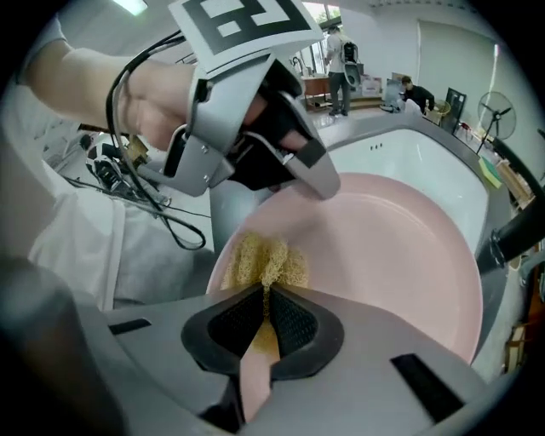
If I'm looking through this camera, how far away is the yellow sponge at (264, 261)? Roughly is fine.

About 12 centimeters.

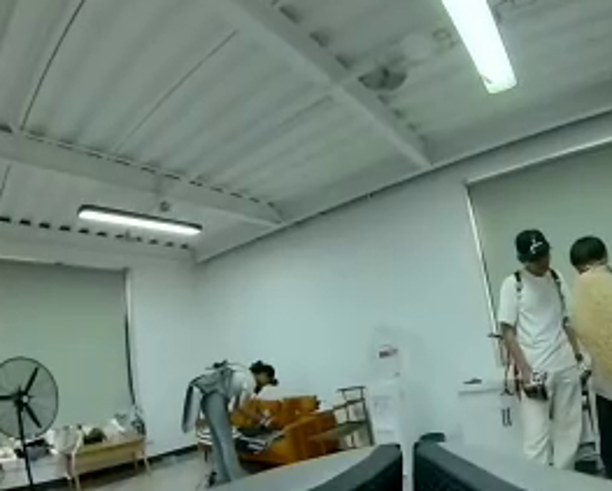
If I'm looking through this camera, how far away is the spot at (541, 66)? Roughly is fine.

About 200 centimeters.

